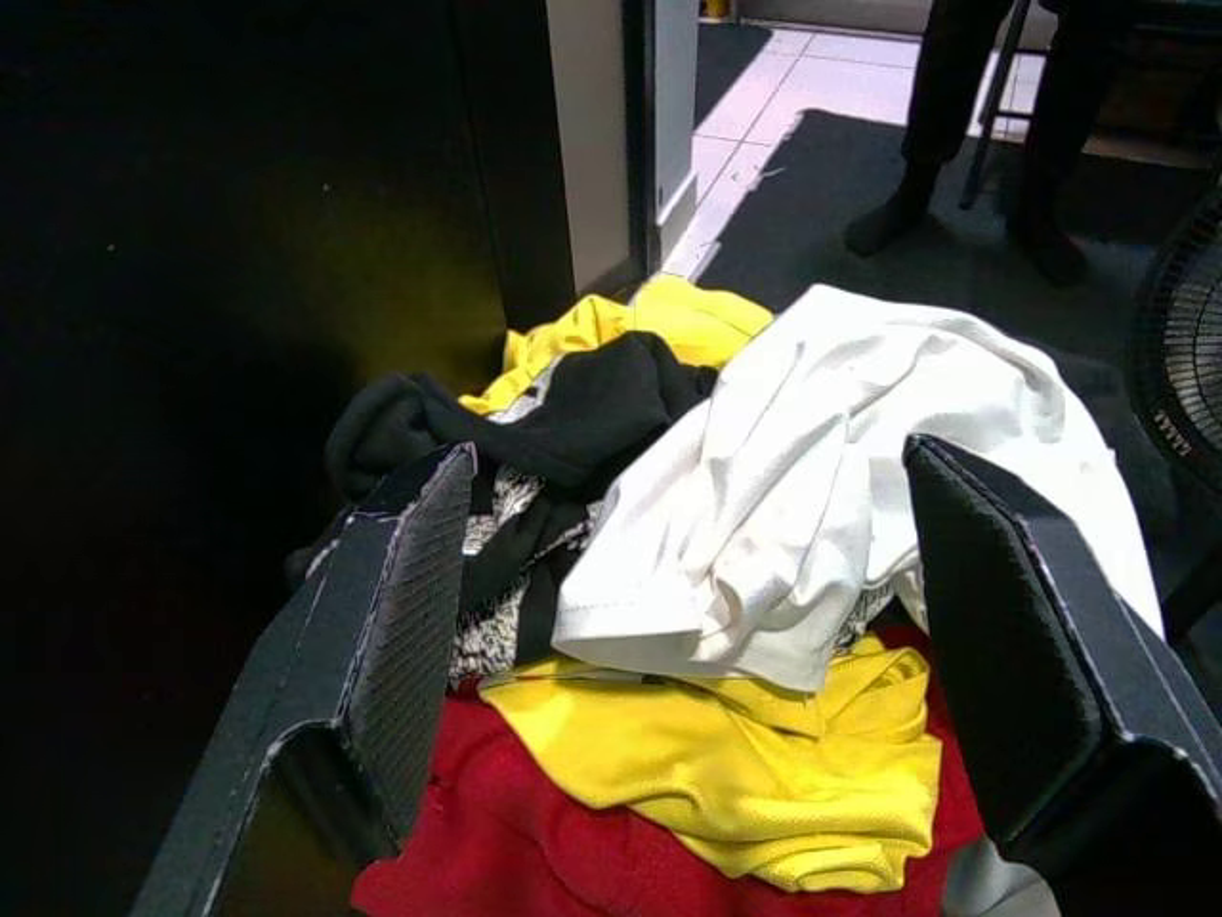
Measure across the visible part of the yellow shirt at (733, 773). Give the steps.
True span ≈ 14.7 cm
Opposite edges: (559, 786), (938, 759)
Span in pixels = sqrt((938 - 559)^2 + (786 - 759)^2) = 380 px
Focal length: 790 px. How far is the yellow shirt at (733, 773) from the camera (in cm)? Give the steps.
Depth = focal length * true span / span in pixels = 790 * 14.7 / 380 = 30.6 cm
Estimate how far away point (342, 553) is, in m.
0.082
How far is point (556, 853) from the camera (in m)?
0.287
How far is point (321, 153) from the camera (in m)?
0.303
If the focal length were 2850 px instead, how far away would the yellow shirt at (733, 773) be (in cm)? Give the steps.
Depth = focal length * true span / span in pixels = 2850 * 14.7 / 380 = 110.2 cm
